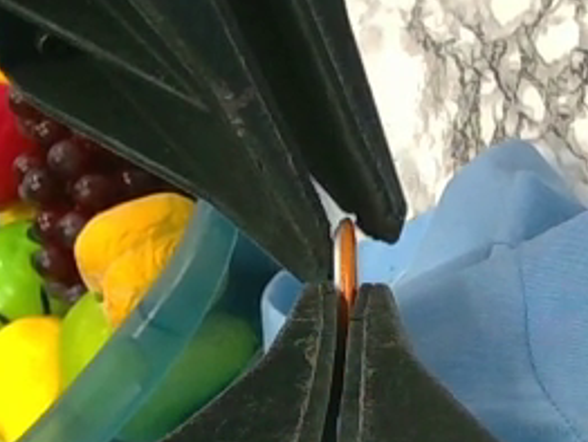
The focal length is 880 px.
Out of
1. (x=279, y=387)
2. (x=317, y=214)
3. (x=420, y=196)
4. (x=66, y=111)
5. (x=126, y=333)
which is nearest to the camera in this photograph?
(x=279, y=387)

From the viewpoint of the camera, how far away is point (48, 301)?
495mm

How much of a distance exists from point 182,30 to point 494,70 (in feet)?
0.923

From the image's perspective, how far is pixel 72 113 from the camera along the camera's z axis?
0.575 ft

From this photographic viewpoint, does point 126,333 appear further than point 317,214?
Yes

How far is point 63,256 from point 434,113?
19.6cm

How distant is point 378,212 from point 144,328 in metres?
0.212

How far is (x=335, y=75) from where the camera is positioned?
15.1 cm

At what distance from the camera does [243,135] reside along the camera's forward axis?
14.4cm

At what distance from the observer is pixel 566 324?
0.178 meters

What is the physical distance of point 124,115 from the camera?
175 mm

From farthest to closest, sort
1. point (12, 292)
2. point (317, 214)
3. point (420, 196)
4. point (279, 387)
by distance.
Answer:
point (12, 292) → point (420, 196) → point (317, 214) → point (279, 387)

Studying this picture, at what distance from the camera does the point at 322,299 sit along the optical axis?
133 mm

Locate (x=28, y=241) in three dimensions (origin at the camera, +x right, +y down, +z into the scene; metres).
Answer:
(-0.145, 0.011, 0.503)

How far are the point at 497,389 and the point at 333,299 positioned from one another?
0.171 feet

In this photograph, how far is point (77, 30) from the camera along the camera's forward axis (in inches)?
6.22

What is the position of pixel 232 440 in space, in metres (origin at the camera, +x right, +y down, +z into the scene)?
(-0.006, 0.020, 0.084)

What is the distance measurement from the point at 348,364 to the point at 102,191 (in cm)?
35.9

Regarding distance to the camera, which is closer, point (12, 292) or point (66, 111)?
point (66, 111)

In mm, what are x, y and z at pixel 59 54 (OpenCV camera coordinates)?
(-46, -33, 180)

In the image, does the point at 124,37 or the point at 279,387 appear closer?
the point at 279,387

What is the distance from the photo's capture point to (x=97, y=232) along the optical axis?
14.96 inches

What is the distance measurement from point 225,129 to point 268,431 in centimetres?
7.2
